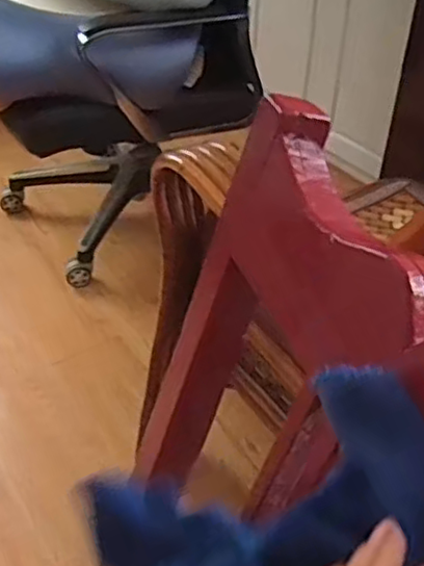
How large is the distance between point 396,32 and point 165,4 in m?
0.710

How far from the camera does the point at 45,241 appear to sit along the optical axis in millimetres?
1740

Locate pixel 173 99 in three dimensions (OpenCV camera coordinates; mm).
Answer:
(-86, -404, 1502)

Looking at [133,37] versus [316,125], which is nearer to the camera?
[316,125]

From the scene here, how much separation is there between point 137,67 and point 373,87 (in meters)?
0.758

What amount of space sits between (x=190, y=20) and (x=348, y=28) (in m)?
0.646

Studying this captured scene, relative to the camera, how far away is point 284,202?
36.1 centimetres

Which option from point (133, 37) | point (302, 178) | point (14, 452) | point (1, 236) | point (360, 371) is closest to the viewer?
point (360, 371)

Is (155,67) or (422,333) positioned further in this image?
(155,67)

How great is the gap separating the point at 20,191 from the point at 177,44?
2.200 ft

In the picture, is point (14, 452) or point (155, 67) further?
point (155, 67)

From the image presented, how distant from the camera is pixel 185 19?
140.0 centimetres

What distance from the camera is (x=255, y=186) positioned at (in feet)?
1.266

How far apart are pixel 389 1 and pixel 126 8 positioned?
75.5 cm

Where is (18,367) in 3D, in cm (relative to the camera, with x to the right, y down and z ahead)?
(-40.9, 17.8, 144.7)

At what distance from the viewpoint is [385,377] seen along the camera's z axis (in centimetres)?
26.2

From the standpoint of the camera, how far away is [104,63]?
1405mm

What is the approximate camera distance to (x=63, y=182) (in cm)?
193.7

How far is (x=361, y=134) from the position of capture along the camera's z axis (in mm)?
1948

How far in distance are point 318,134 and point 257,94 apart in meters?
1.220

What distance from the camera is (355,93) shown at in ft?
6.311

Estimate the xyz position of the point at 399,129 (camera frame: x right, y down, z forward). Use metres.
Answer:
(0.409, -0.334, 1.485)

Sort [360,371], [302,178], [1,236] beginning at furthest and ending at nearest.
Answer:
1. [1,236]
2. [302,178]
3. [360,371]
